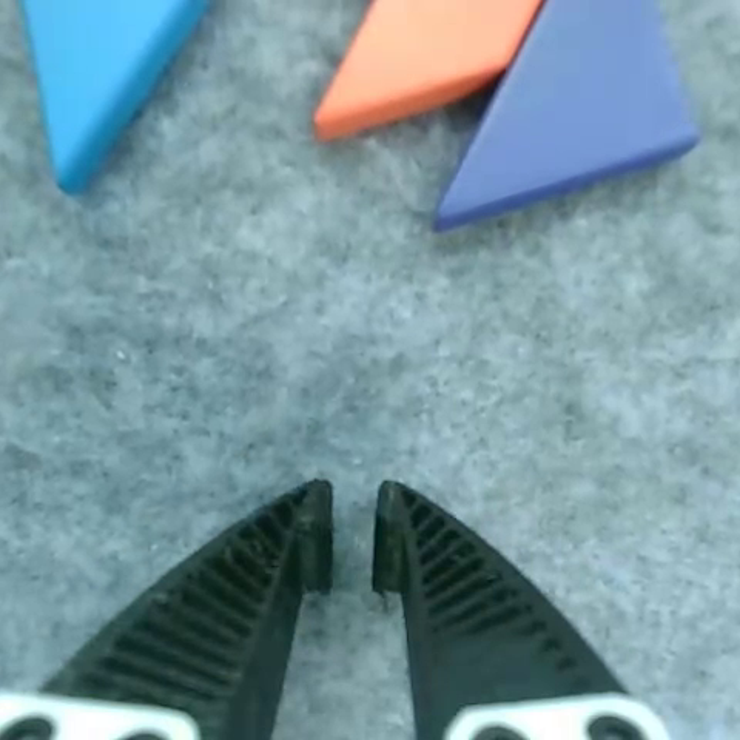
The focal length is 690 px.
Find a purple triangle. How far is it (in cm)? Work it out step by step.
Position in the image: (581, 108)
Opposite edges: (524, 43), (571, 190)
Apparent size = sqrt((571 - 524)^2 + (190 - 43)^2) = 154 px
Physical size ≈ 2.5 cm
Depth = focal length * physical size / apparent size = 690 * 2.5 / 154 = 11.2 cm
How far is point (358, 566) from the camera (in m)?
0.121
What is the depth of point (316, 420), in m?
0.122
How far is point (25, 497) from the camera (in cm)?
12.2
